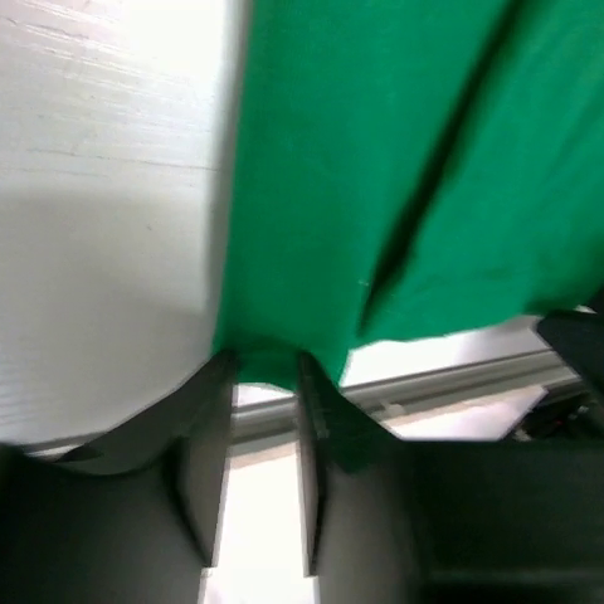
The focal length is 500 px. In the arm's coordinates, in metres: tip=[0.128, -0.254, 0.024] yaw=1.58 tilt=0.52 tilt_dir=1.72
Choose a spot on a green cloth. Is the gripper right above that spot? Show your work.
Green cloth: pixel (451, 166)
Where the gripper would land: (259, 356)
Gap right in the image ≈ 0.063 m
Gap up in the image ≈ 0.046 m
Image right, in the arm's axes = (cos(yaw), sin(yaw)) = (cos(1.58), sin(1.58)) = (-0.009, 1.000)
Image up, in the arm's axes = (-sin(yaw), cos(yaw)) = (-1.000, -0.009)
Move = gap right × image right + gap up × image up = 0.063 × (-0.009, 1.000) + 0.046 × (-1.000, -0.009) = (-0.047, 0.063) m
New position = tip + move = (0.128, -0.254) + (-0.047, 0.063) = (0.081, -0.191) m
Length of the move = √((-0.047)² + 0.063²) = 0.079 m
Lined up (within 0.02 m)? 0.079 ≥ 0.02, so no
